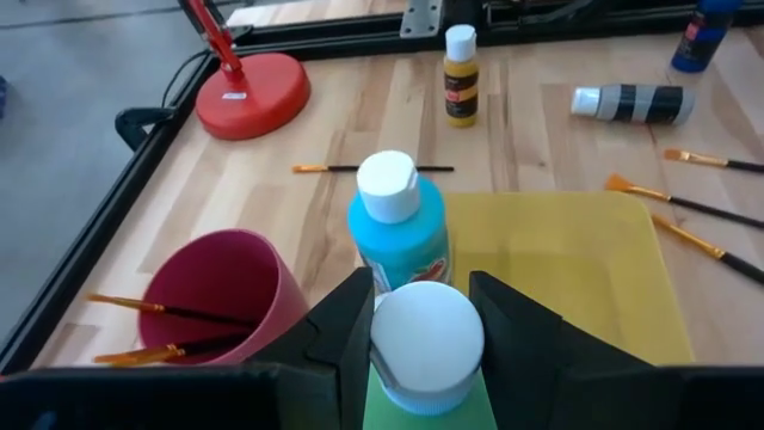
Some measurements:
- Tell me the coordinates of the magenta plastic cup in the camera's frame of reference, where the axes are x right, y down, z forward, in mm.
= -100, 49, 236
